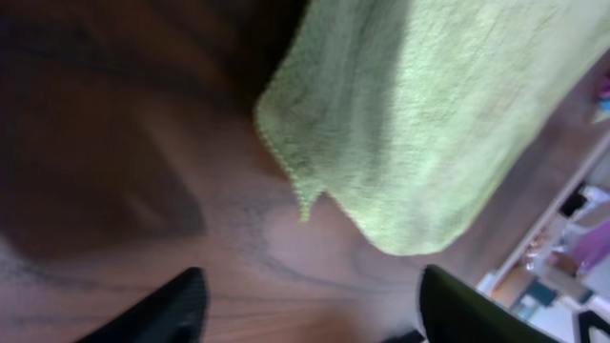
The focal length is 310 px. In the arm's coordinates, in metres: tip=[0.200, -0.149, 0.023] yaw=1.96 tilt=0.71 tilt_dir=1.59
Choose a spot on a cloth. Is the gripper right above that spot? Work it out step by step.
Cloth: pixel (420, 85)
Where the gripper would land: (244, 213)
Error right in the image ≈ 0.090 m
Error up in the image ≈ 0.029 m
Image right, in the arm's axes = (cos(yaw), sin(yaw)) = (cos(1.96), sin(1.96)) = (-0.379, 0.925)
Image up, in the arm's axes = (-sin(yaw), cos(yaw)) = (-0.925, -0.379)
Move = error right × image right + error up × image up = 0.090 × (-0.379, 0.925) + 0.029 × (-0.925, -0.379) = (-0.061, 0.072) m
Goal = tip + move = (0.200, -0.149) + (-0.061, 0.072) = (0.139, -0.077) m
Distance to move = √((-0.061)² + 0.072²) = 0.094 m
Lined up (within 0.02 m)? 0.094 ≥ 0.02, so no
